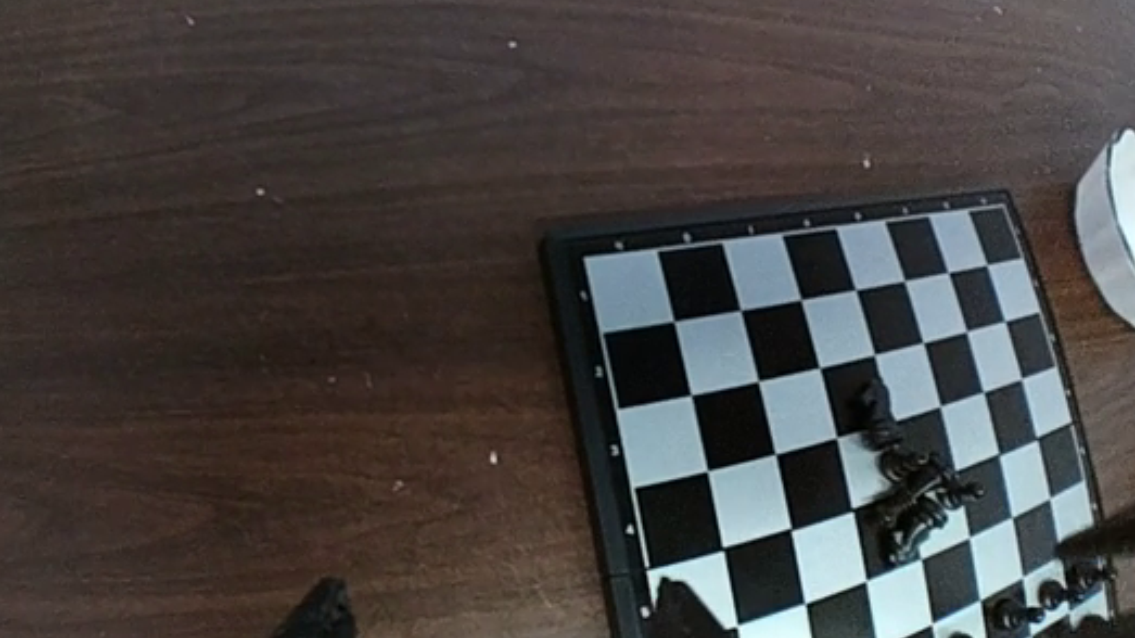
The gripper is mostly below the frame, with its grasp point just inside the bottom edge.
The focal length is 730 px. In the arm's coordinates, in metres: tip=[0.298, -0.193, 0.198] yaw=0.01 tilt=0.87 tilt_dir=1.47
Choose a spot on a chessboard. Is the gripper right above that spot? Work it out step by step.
Chessboard: pixel (725, 337)
Spot straight below the gripper: (442, 580)
Error right in the image ≈ 0.114 m
Error up in the image ≈ 0.097 m
Image right, in the arm's axes = (cos(yaw), sin(yaw)) = (cos(0.01), sin(0.01)) = (1.000, 0.010)
Image up, in the arm's axes = (-sin(yaw), cos(yaw)) = (-0.010, 1.000)
Move = error right × image right + error up × image up = 0.114 × (1.000, 0.010) + 0.097 × (-0.010, 1.000) = (0.113, 0.098) m
Target = tip + move = (0.298, -0.193) + (0.113, 0.098) = (0.411, -0.095) m
Length of the move = √(0.113² + 0.098²) = 0.150 m
Lined up (within 0.02 m)? 0.150 ≥ 0.02, so no
